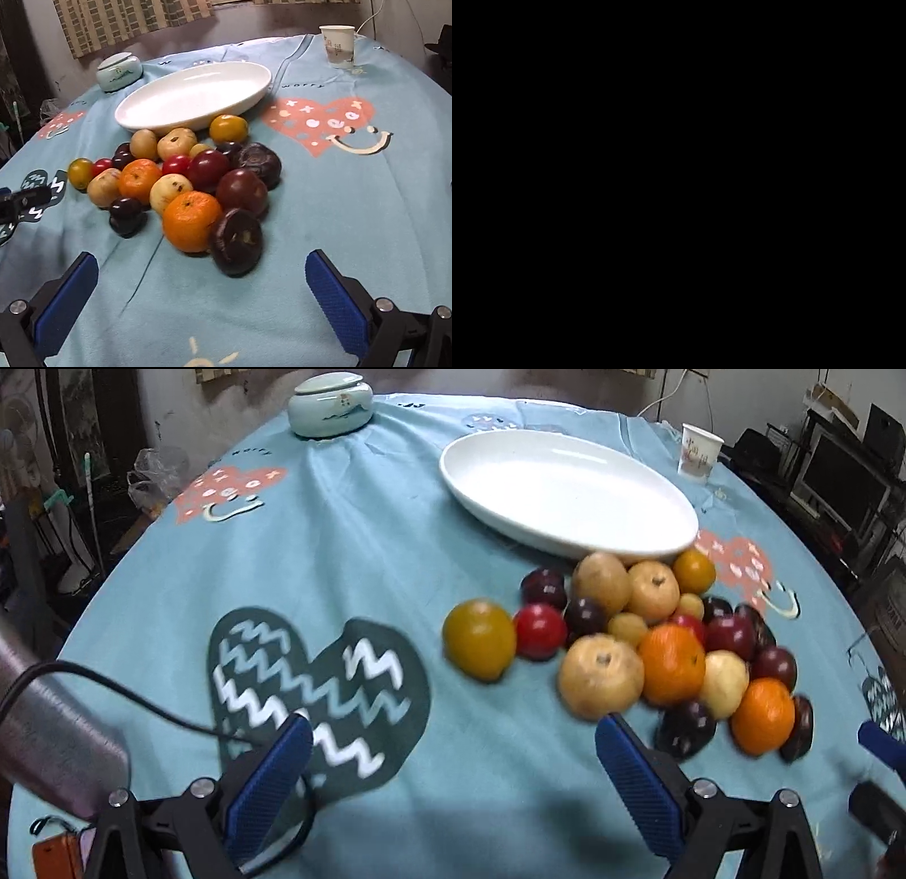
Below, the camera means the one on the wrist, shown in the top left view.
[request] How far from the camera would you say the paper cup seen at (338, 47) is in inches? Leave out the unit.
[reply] 15.2
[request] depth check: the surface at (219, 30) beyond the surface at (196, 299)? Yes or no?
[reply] yes
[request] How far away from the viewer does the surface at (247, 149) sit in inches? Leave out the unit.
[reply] 9.2
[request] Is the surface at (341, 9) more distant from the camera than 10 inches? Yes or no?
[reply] yes
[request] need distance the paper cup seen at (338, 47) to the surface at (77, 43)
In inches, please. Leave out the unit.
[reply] 55.3
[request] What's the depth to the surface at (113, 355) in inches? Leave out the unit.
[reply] 4.9
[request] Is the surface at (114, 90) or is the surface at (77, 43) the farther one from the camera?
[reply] surface at (77, 43)
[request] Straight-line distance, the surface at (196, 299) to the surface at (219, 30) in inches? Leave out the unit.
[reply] 48.4
